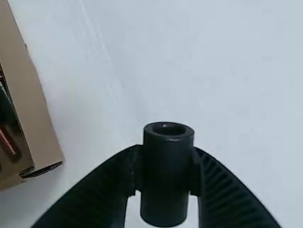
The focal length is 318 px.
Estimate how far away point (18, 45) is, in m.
0.244
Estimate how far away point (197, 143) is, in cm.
25.2
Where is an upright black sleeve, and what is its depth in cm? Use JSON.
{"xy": [167, 170], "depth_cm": 12.7}
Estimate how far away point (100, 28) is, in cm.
25.8
